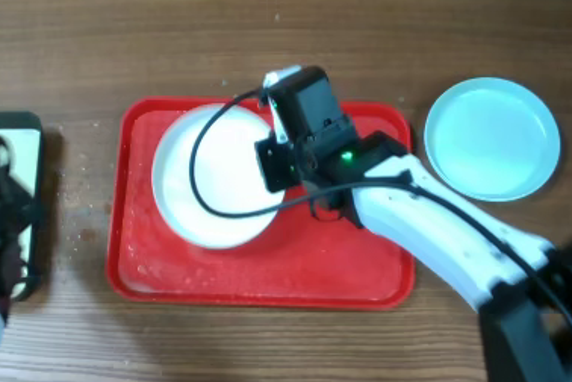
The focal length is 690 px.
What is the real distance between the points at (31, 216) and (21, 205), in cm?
1.4
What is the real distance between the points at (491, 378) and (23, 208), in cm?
47.3
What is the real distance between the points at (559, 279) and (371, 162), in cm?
19.1
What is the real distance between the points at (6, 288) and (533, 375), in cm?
39.4
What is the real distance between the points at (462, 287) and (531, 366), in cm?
8.1
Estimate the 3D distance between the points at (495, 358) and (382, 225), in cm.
16.6
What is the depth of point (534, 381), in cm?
46.6
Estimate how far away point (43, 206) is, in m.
0.71
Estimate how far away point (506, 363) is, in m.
0.47
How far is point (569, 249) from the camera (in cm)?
47.3
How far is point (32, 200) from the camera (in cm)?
70.3
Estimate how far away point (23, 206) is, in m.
0.70
